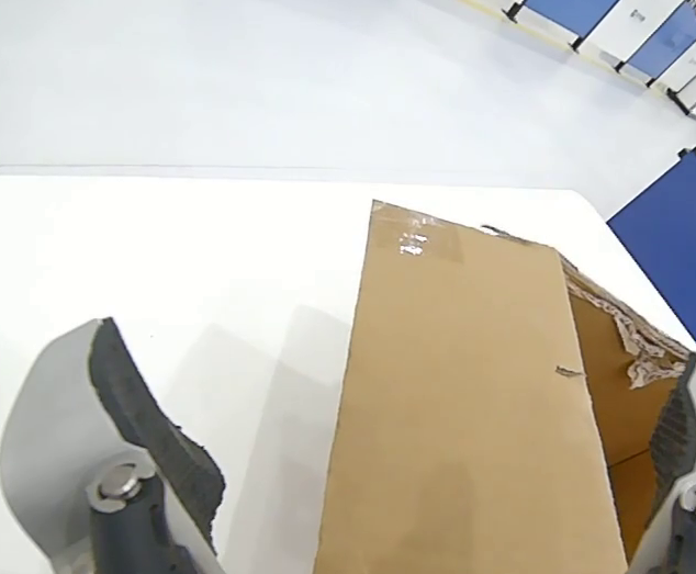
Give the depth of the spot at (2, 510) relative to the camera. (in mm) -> 236 millimeters.
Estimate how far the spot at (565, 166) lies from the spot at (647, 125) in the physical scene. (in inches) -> 97 inches.
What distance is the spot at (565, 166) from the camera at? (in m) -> 3.00 meters.
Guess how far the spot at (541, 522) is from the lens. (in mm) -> 161 millimeters.
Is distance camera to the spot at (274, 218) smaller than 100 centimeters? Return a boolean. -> True
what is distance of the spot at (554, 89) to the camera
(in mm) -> 3815 millimeters.
